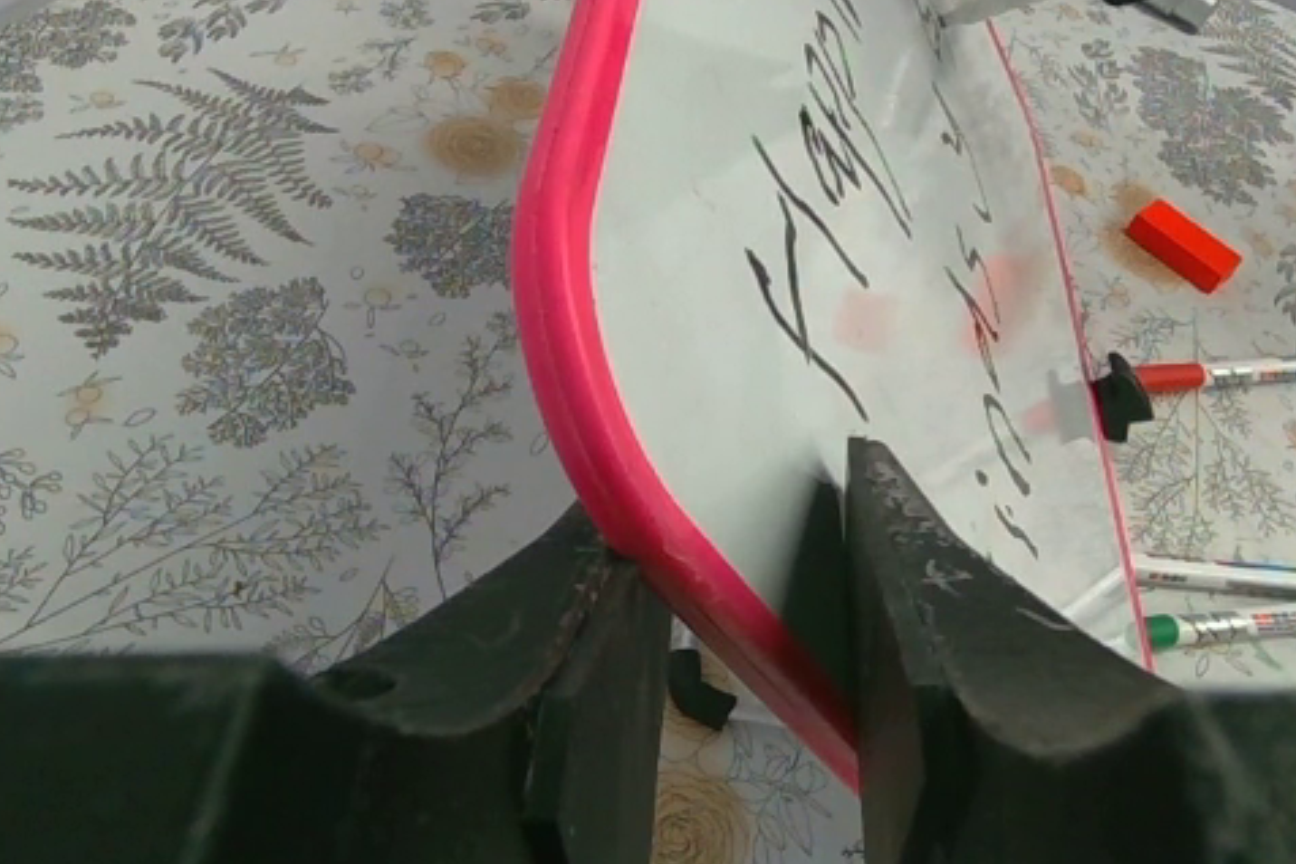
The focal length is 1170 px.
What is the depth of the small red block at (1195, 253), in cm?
53.7
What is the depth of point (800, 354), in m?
0.154
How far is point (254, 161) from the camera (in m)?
0.441
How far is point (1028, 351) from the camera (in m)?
0.327
